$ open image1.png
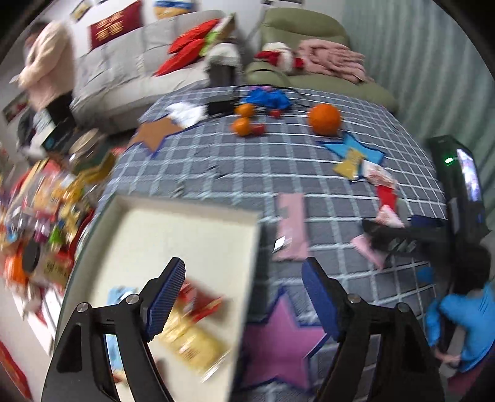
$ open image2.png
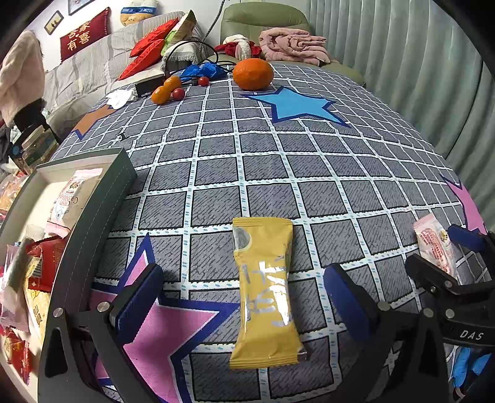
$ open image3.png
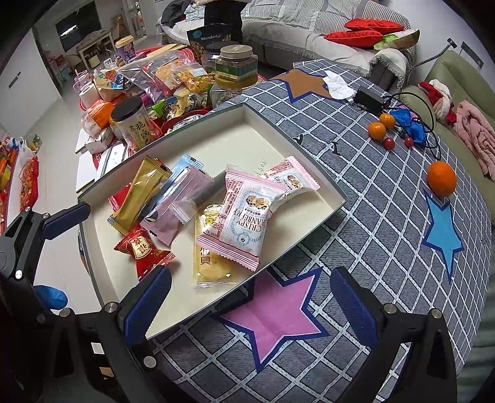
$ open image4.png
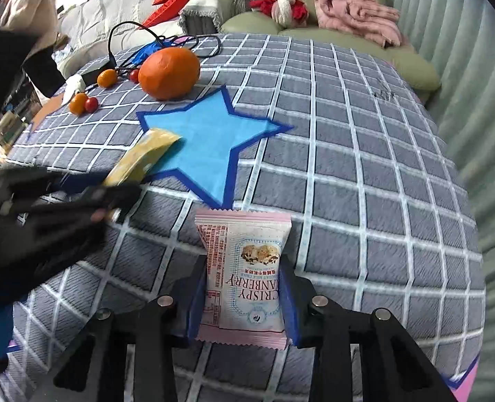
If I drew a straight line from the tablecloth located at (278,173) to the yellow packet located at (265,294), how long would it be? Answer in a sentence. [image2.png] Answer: The distance of the tablecloth located at (278,173) from the yellow packet located at (265,294) is about 10.2 centimeters.
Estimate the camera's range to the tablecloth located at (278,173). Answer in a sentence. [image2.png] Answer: The z-distance from the camera to the tablecloth located at (278,173) is 15.8 centimeters.
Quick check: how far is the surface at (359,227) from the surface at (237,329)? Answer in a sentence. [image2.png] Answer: From the surface at (359,227) to the surface at (237,329) it is 11.2 centimeters.
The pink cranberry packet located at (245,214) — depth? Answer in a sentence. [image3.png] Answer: The distance from the camera to the pink cranberry packet located at (245,214) is 15.5 centimeters.
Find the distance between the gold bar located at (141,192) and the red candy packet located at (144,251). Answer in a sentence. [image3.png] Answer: Taking depth into account, the gold bar located at (141,192) and the red candy packet located at (144,251) are 6.8 centimeters apart.
